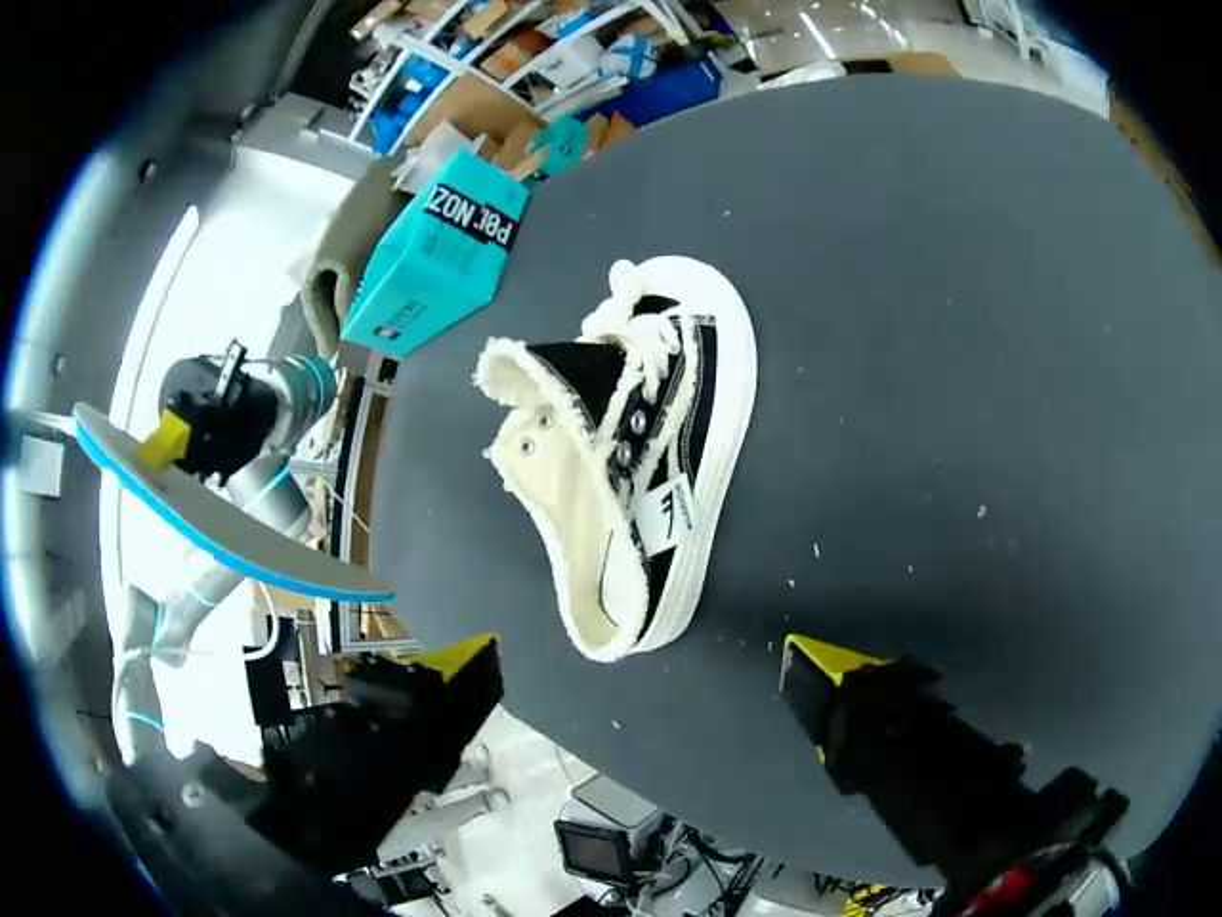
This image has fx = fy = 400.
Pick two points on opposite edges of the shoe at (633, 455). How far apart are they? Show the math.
True size ≈ 14.9 cm
Opposite edges: (524, 506), (753, 401)
Size in pixels = √((753 - 524)² + (506 - 401)²) = 252 px
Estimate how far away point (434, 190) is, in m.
0.360
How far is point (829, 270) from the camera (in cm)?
21.1
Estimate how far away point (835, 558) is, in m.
0.195
